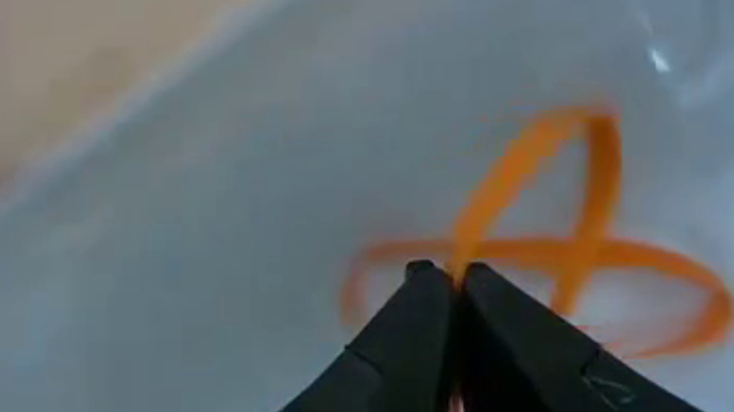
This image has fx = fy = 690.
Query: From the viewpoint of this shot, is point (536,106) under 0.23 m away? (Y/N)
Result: Y
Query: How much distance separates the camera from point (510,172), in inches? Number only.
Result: 5.5
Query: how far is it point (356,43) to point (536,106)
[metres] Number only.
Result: 0.039
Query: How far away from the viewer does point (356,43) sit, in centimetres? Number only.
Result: 13.9
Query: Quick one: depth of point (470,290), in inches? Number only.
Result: 3.7
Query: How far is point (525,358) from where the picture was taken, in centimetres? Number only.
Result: 7.3
